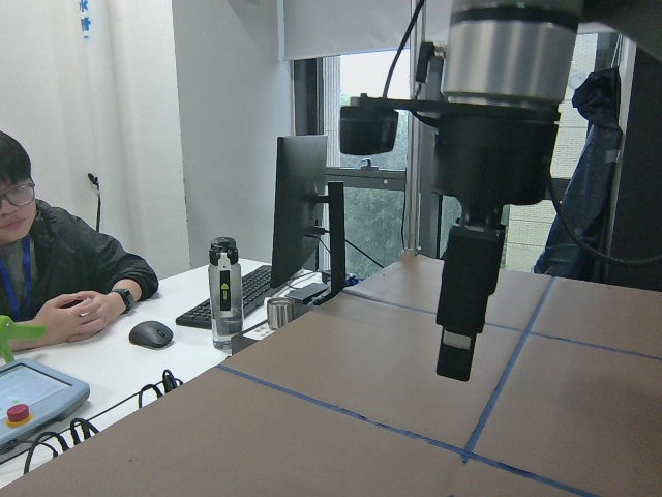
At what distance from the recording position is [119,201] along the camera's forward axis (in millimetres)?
2518

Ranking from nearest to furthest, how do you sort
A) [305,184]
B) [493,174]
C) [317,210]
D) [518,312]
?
[493,174], [518,312], [305,184], [317,210]

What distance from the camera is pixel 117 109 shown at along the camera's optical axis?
2417 millimetres

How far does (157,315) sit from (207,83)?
1.53m

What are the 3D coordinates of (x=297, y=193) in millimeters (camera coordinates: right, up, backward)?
(-77, 131, -1082)

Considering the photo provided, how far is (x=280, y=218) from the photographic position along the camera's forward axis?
987 millimetres

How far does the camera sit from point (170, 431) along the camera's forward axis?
23.53 inches

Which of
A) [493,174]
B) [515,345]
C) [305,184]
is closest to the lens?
[493,174]

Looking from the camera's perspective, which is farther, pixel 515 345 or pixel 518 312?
pixel 518 312

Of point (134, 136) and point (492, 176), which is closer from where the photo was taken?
point (492, 176)

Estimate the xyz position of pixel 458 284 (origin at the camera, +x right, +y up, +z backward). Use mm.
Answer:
(88, -23, -333)

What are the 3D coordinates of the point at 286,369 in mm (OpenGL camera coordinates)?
(-71, -184, -753)

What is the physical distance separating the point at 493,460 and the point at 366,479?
5.90 inches

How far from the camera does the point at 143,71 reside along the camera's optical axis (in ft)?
7.47

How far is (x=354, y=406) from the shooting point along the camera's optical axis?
65.4cm

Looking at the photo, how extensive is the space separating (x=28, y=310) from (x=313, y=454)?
40.95 inches

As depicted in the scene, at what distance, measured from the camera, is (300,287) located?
141.7 cm

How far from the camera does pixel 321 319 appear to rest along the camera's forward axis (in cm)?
95.1

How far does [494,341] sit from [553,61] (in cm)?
65.1

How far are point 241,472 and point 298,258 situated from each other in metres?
0.68

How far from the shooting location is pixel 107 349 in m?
1.04

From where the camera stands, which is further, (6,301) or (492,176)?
(6,301)

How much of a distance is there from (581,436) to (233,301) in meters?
0.68
